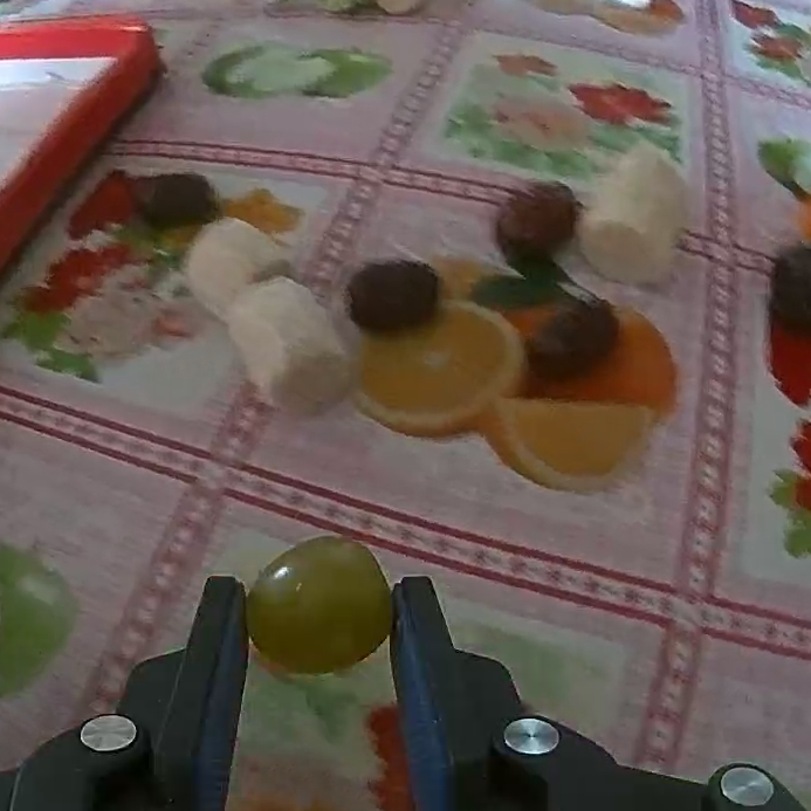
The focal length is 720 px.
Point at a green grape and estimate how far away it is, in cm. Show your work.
Pixel: (318, 605)
Endpoints: (318, 536), (318, 674)
Apparent size = 674 − 536 = 138 px
Physical size ≈ 2.3 cm
Depth = focal length × physical size ÷ apparent size = 720 × 2.3 ÷ 138 = 12.0 cm
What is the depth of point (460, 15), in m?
0.298
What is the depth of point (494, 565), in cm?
15.9
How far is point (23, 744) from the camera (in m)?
0.148
